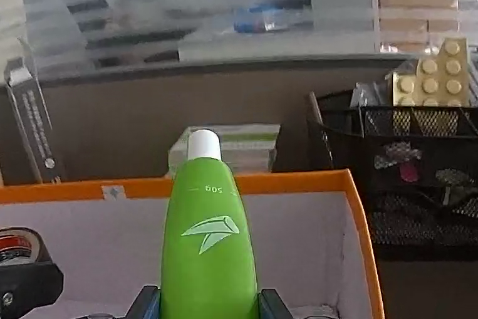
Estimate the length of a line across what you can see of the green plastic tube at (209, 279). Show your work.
Real span ≈ 2.9 cm
Edges: (160, 279), (257, 279)
Span in pixels = 257 - 160 = 97 px
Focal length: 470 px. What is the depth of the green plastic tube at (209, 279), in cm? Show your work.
Distance from the camera = focal length · real span / span in pixels = 470 · 2.9 / 97 = 14.1 cm
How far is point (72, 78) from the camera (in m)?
0.461
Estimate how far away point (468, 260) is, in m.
0.324
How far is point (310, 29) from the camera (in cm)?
38.7
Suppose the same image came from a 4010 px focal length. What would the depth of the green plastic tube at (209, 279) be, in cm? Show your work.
Distance from the camera = focal length · real span / span in pixels = 4010 · 2.9 / 97 = 119.9 cm
